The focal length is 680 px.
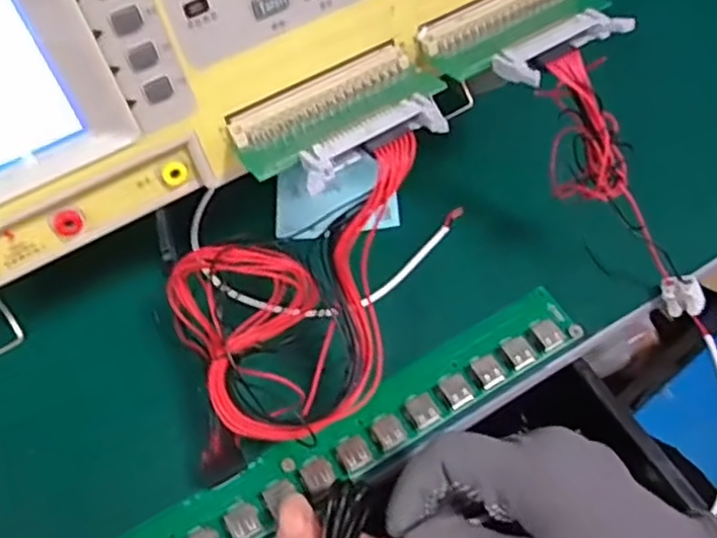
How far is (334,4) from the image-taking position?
0.992 feet

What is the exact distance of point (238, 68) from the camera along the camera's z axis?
29.6cm

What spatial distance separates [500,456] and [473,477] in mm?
14

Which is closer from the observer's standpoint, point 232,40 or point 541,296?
point 232,40

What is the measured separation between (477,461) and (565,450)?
1.51 inches

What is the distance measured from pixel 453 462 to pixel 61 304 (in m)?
0.254

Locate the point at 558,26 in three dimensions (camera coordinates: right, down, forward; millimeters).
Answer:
(100, -120, 329)

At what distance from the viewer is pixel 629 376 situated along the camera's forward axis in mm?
1133

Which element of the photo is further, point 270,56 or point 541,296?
point 541,296

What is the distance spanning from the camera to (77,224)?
30.3 centimetres

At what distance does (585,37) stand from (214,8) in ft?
0.590

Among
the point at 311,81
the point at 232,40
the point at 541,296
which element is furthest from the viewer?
the point at 541,296

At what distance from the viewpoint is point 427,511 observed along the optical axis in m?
0.297

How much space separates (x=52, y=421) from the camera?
1.263ft

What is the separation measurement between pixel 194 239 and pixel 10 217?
0.135 metres

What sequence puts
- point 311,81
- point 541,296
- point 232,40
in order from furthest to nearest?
point 541,296
point 311,81
point 232,40

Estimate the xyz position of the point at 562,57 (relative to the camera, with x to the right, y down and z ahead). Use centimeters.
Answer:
(9.8, -10.1, 31.6)

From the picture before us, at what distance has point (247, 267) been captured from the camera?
0.317 metres

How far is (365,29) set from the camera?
31.8cm

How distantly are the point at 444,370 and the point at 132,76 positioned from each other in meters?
0.206

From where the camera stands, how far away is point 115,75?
0.272 metres

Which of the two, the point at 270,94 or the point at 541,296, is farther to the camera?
the point at 541,296

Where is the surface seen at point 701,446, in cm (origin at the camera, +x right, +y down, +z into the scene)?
(58.2, 30.0, 111.6)
